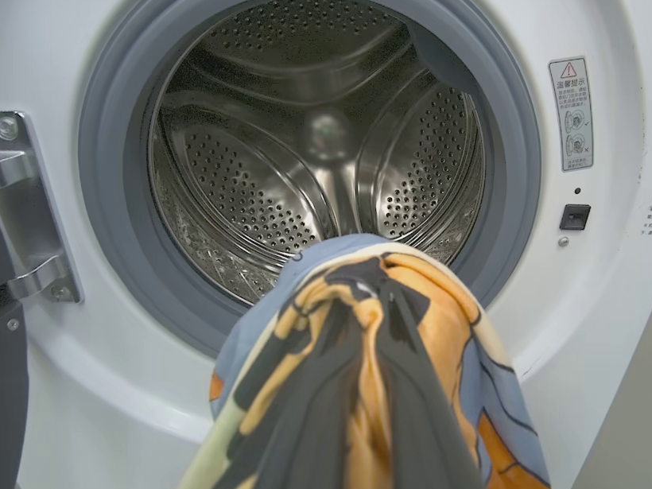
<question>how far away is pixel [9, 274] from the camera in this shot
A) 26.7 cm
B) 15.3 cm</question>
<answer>A</answer>
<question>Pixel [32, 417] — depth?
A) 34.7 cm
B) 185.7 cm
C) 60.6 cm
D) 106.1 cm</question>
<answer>A</answer>
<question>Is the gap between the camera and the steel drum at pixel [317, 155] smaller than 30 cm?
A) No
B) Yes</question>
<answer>A</answer>
